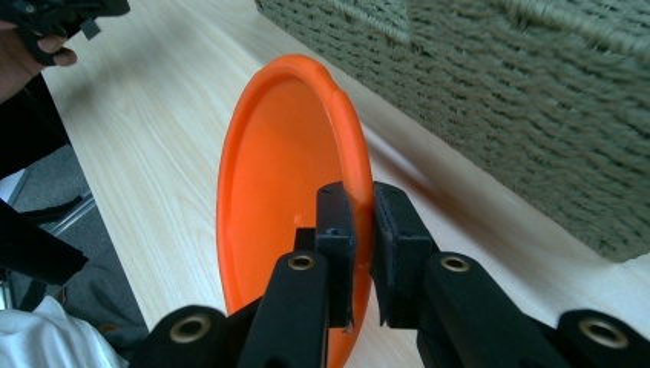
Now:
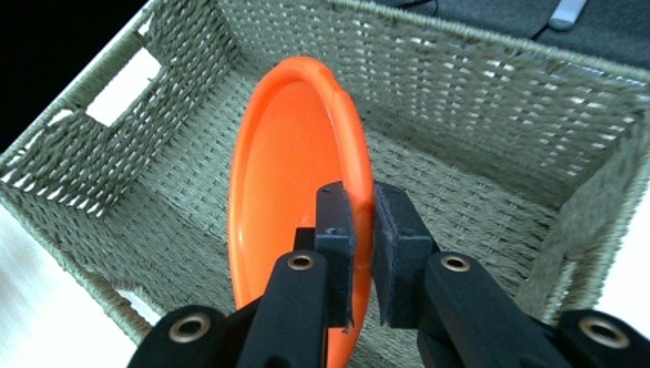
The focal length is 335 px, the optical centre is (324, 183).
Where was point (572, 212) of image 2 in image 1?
out of view
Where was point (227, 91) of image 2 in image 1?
out of view
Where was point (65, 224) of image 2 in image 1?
out of view
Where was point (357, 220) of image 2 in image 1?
moved
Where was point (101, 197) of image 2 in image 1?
out of view
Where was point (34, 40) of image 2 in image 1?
out of view
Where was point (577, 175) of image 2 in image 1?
out of view
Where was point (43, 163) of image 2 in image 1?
out of view
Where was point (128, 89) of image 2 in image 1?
out of view
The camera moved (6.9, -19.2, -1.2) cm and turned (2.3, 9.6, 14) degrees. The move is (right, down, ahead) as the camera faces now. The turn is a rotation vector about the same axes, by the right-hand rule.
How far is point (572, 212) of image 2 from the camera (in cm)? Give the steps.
Match in image 1: out of view, so can't triangulate
Depth by eye ≈ 22.1 cm
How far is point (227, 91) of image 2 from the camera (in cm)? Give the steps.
Match in image 1: out of view, so can't triangulate
Depth by eye ≈ 39.2 cm
